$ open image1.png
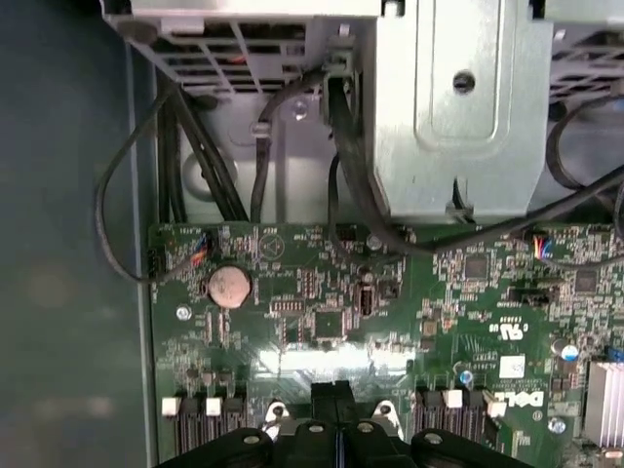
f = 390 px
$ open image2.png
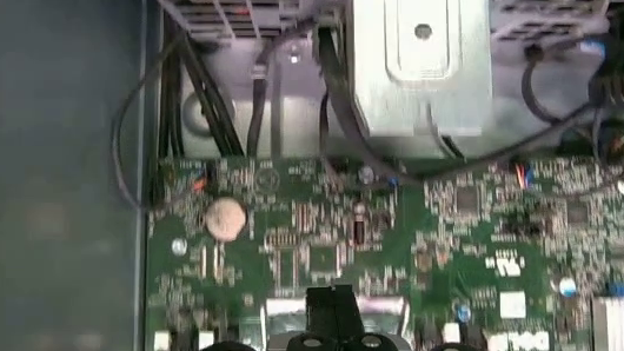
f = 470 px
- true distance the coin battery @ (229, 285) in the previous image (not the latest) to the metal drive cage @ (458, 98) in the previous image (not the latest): 128 millimeters
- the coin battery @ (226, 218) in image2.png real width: 21 millimeters
